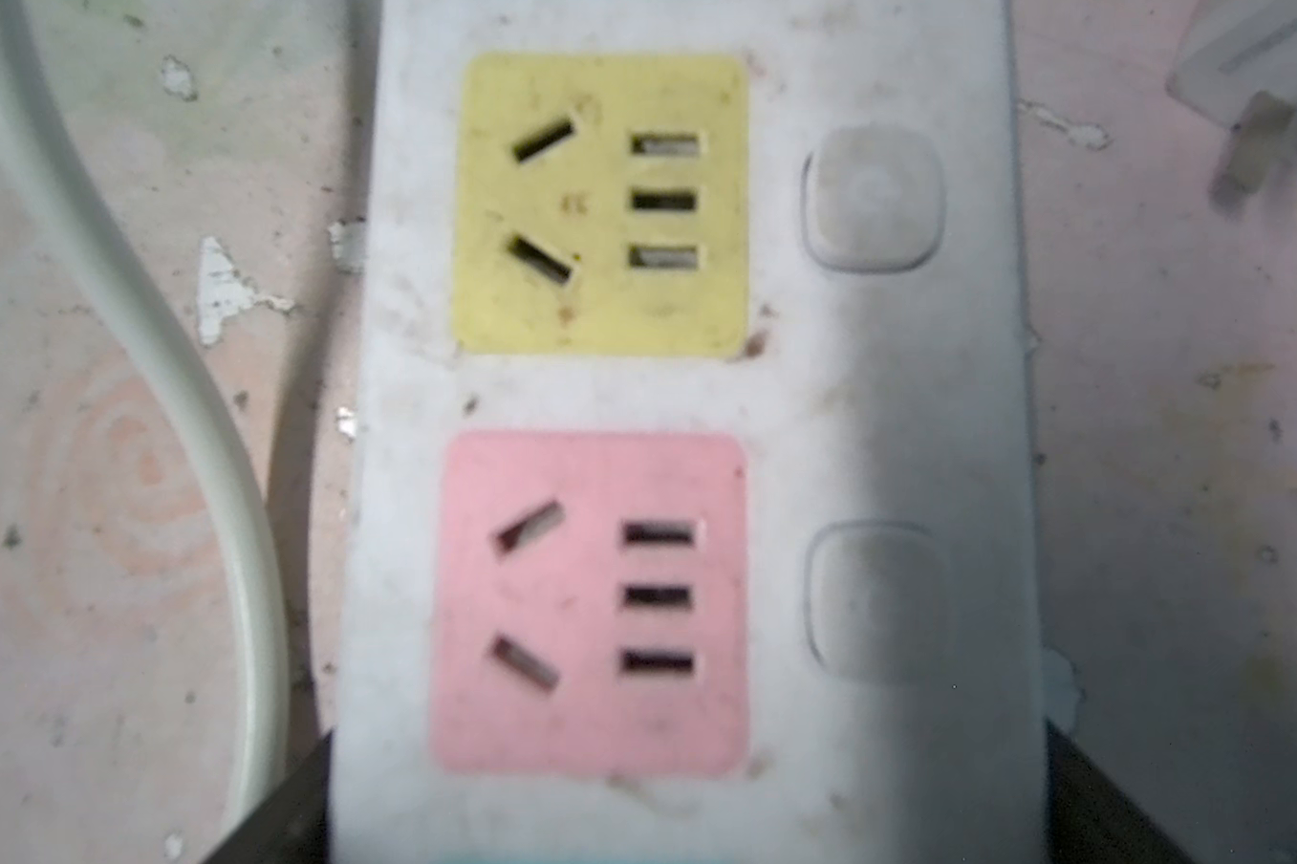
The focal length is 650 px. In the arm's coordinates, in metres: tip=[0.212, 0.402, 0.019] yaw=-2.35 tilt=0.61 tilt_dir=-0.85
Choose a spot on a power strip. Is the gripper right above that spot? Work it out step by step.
Power strip: pixel (616, 247)
Spot straight below the gripper: (665, 695)
Gap right in the image ≈ -0.007 m
Gap up in the image ≈ 0.055 m
Image right, in the arm's axes = (cos(yaw), sin(yaw)) = (cos(-2.35), sin(-2.35)) = (-0.703, -0.711)
Image up, in the arm's axes = (-sin(yaw), cos(yaw)) = (0.711, -0.703)
Move = gap right · image right + gap up · image up = -0.007 · (-0.703, -0.711) + 0.055 · (0.711, -0.703) = (0.044, -0.034) m
Target = tip + move = (0.212, 0.402) + (0.044, -0.034) = (0.256, 0.368) m
Length of the move = √(0.044² + (-0.034)²) = 0.056 m
Lined up (within 0.02 m)? 0.056 ≥ 0.02, so no
